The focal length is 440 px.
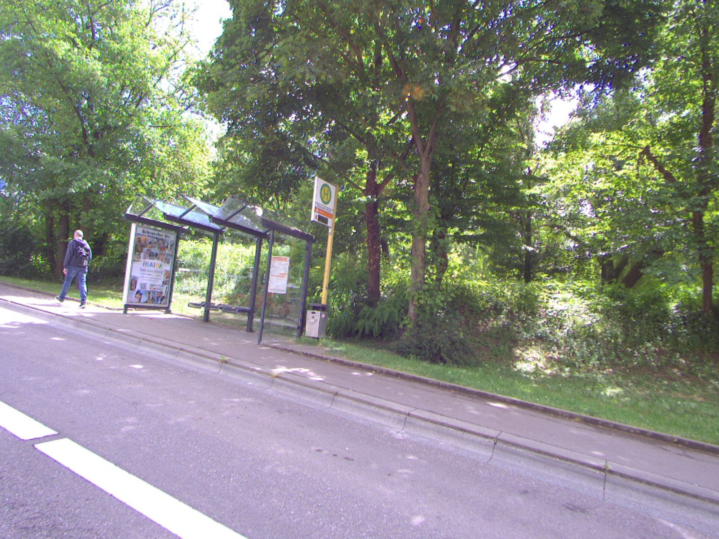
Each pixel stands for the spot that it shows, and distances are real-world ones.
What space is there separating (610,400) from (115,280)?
1967cm

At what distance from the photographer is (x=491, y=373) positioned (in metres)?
9.47

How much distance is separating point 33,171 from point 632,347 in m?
19.7

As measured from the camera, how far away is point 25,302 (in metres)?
10.3

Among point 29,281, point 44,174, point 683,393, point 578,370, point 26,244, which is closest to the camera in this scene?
point 683,393

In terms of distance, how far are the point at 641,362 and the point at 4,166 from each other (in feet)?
62.3

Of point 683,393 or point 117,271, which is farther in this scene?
point 117,271

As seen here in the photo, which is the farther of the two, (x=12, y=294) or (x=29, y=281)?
(x=29, y=281)

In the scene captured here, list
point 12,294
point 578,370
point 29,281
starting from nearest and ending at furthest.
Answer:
point 578,370 → point 12,294 → point 29,281

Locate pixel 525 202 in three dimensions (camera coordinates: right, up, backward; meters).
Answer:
(4.32, 1.68, -11.76)

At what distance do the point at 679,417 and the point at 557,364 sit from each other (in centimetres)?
364

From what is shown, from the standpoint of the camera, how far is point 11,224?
1775 centimetres

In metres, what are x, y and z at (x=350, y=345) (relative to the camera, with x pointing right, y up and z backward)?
(-0.21, -1.64, -9.91)

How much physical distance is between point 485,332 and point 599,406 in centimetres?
547

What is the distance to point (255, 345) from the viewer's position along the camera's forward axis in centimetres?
855

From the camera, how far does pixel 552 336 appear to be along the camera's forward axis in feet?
38.7

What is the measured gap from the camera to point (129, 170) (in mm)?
14956

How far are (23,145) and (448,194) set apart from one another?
42.1ft

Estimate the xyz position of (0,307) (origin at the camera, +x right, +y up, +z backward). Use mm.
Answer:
(-8400, -858, -10045)

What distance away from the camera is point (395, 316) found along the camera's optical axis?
11.6m

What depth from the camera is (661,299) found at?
12.8m

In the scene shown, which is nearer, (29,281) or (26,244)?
(29,281)

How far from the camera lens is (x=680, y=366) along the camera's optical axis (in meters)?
9.97
